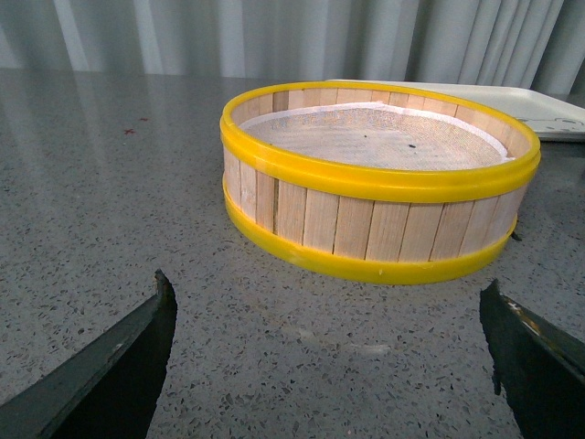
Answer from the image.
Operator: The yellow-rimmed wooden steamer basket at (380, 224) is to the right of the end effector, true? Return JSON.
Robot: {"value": true}
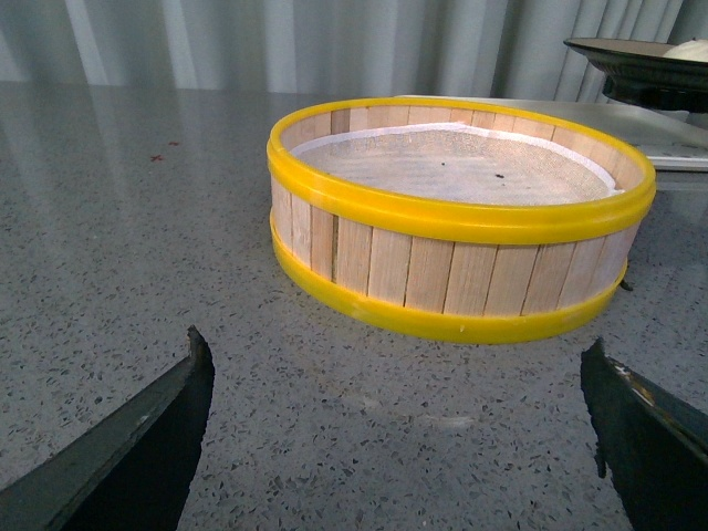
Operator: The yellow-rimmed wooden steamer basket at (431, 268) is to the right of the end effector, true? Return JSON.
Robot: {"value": true}
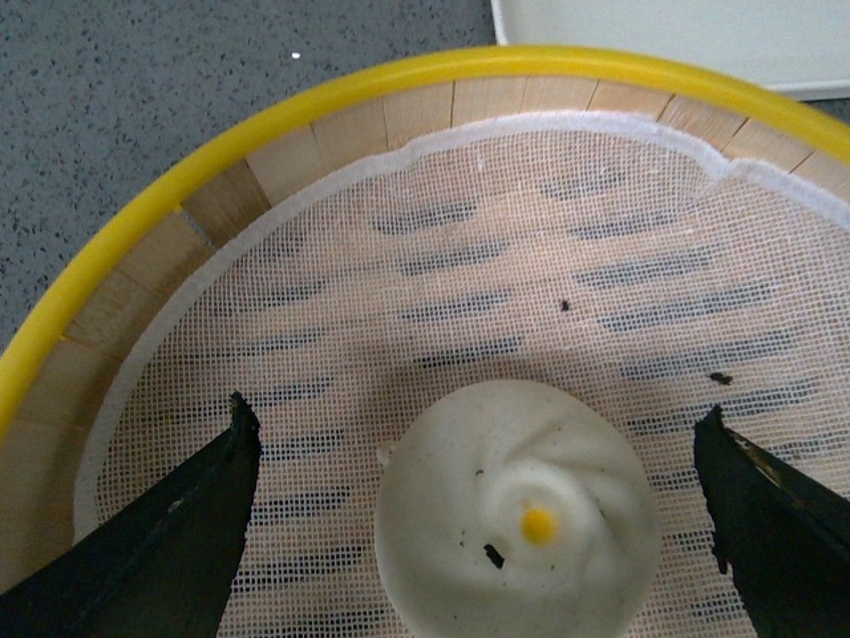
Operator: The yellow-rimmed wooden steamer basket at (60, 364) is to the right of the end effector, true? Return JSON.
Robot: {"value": false}
